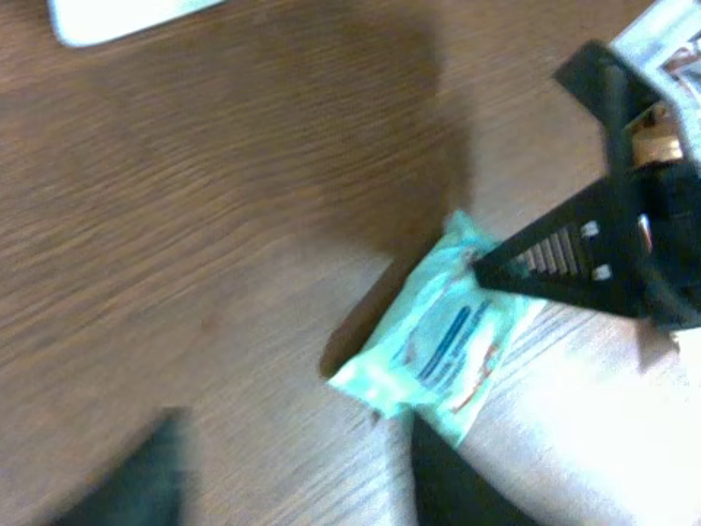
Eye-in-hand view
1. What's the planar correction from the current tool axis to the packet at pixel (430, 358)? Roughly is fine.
right 3in and down 4in
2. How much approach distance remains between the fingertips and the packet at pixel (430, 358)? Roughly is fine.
6in
